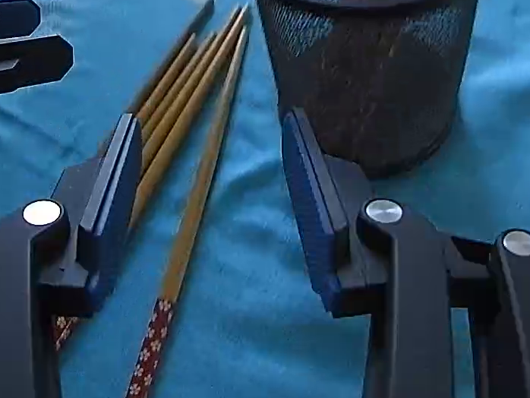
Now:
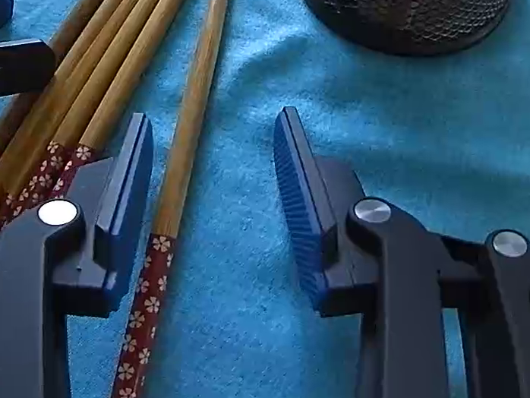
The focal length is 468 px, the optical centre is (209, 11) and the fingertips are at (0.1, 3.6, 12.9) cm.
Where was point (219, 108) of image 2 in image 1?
[213, 212]
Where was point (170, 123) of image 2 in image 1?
[175, 221]
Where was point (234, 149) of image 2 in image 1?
[226, 241]
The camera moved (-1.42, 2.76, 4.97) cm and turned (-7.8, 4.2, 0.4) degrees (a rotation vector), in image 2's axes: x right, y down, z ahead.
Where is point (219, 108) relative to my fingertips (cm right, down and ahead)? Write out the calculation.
In image 1: (213, 212)
Lens distortion: noticeable, but triangulation still works here
Without the rotation = (213, 212) rotated by (7.8, -4.2, -0.4) degrees = (180, 141)
Shift in x = 180 - 219 = -39 px
Pixels from centre = 180 - 209 = -29 px
Depth = (focal length * move right - pixels from centre * move ahead) / shift = (468 * (-1.42) - (-29) * 4.97) / (-39) = (-664.56 - (-144.13)) / (-39) = -520.43 / (-39) = 13.3 cm
Right of the camera = (x - centre x) * depth / focal length = (219 - 209) * 13.3 / 468 = 0.3 cm
Down from the camera = (y - centre y) * depth / focal length = (108 - 11) * 13.3 / 468 = 2.8 cm
From the fingertips = (right, down, depth) - fingertips = (0.3, 2.8, 13.3) - (0.1, 3.6, 12.9) = (0.2, -0.8, 0.4) cm
Between the fingers? maybe
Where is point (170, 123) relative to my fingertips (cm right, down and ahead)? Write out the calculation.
In image 1: (175, 221)
Lens distortion: too large to triangulate
Depth by eye ~ 13.1 cm
Right of the camera = (x - centre x) * depth / focal length = (170 - 209) * 13.1 / 468 = -1.1 cm
Down from the camera = (y - centre y) * depth / focal length = (123 - 11) * 13.1 / 468 = 3.1 cm
From the fingertips = (right, down, depth) - fingertips = (-1.1, 3.1, 13.1) - (0.1, 3.6, 12.9) = (-1.2, -0.5, 0.2) cm
Between the fingers? yes
